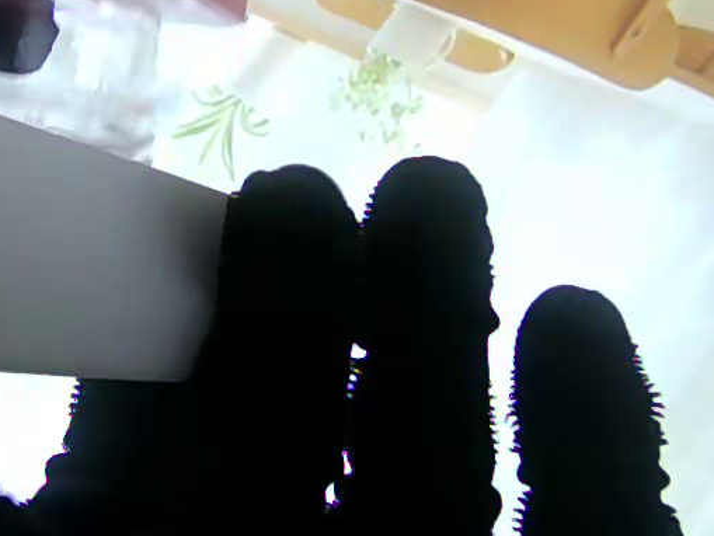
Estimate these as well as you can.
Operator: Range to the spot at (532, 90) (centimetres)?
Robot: Its depth is about 44.5 centimetres.
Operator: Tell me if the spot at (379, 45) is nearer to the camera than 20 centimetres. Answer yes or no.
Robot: no
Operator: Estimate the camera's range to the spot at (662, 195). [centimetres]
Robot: 40.9 centimetres.
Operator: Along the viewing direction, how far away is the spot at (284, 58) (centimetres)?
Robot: 50.8 centimetres, roughly.
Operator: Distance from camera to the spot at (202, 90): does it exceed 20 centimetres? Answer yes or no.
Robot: yes
